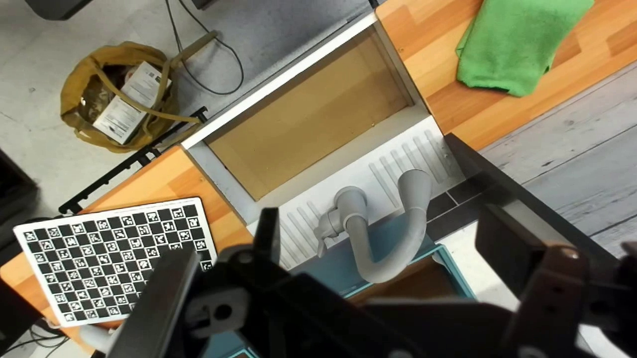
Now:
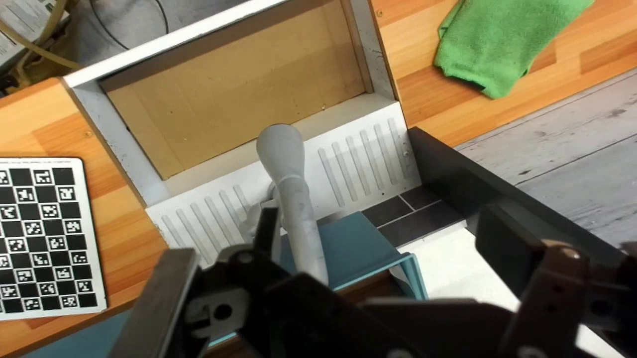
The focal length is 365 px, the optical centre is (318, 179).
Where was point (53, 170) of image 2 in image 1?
[183, 207]
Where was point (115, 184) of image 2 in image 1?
[223, 211]
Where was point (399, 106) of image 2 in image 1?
[432, 119]
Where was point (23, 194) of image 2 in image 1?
[167, 226]
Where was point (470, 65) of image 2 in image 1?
[489, 75]
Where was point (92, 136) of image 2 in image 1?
[204, 181]
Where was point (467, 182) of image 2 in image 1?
[489, 181]
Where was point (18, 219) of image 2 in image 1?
[166, 243]
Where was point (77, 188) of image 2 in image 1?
[200, 218]
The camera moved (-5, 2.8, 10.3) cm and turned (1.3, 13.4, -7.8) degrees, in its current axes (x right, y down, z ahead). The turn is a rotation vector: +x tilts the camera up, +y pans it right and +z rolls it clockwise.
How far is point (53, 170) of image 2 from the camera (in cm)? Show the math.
In image 1: (183, 207)
Lens distortion: small
Without the rotation = (183, 207) rotated by (-1.3, -13.4, 7.8) degrees = (71, 192)
Disparity in y = 192 - 170 = 22 px
Pixels from centre = 192 - 179 = 13 px
Depth = (focal length · move down - pixels from centre · move ahead) / disparity = (365 · 2.8 - 13 · 10.3) / 22 = (1022 - 133.9) / 22 = 888.1 / 22 = 40.4 cm
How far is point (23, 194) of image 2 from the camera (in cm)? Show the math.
In image 1: (167, 226)
Lens distortion: small
Without the rotation = (167, 226) rotated by (-1.3, -13.4, 7.8) degrees = (47, 211)
Disparity in x = 47 - 23 = 24 px
Pixels from centre = 47 - 318 = -271 px
Depth = (focal length · move right - pixels from centre · move ahead) / disparity = (365 · (-5) - (-271) · 10.3) / 24 = (-1825 - (-2791.3)) / 24 = 966.3 / 24 = 40.3 cm
